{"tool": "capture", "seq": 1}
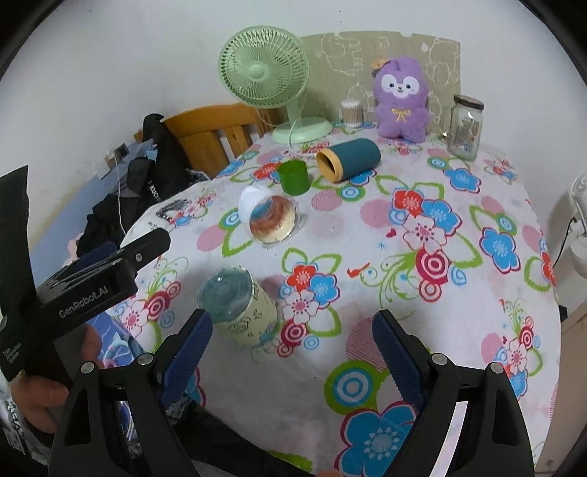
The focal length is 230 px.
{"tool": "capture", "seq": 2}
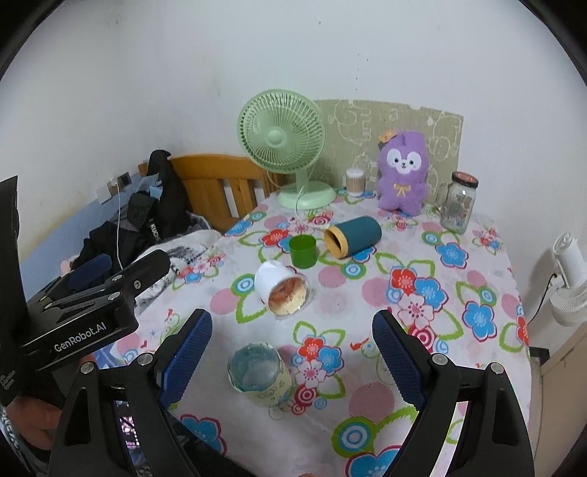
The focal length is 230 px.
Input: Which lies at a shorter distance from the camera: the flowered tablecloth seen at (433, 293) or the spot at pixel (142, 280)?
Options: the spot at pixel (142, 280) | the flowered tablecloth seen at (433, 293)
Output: the spot at pixel (142, 280)
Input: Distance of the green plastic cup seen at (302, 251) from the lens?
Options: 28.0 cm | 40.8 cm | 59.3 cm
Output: 40.8 cm
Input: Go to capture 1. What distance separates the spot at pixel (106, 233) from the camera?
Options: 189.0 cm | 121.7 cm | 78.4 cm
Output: 78.4 cm
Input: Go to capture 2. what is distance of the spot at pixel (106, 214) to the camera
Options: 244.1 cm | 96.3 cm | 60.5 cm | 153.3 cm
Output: 96.3 cm
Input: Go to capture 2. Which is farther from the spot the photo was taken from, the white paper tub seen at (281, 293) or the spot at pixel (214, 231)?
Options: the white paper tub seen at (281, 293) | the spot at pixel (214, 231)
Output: the spot at pixel (214, 231)
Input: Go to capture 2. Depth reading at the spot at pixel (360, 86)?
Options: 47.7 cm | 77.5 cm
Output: 47.7 cm
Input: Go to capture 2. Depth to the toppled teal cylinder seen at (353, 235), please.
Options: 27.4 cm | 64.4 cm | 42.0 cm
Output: 42.0 cm
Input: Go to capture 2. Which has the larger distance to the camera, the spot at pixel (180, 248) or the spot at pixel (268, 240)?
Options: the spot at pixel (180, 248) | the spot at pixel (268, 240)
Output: the spot at pixel (180, 248)
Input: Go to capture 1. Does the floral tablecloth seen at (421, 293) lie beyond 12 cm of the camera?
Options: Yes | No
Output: Yes
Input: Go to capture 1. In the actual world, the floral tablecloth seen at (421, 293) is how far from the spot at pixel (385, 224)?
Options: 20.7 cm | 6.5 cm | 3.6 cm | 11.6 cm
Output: 11.6 cm
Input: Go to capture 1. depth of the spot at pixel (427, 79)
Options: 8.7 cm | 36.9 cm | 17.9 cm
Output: 36.9 cm
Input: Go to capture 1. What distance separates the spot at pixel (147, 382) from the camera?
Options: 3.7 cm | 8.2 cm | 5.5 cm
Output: 5.5 cm
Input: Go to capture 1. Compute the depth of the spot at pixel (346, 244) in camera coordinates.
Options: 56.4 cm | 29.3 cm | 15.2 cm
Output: 29.3 cm
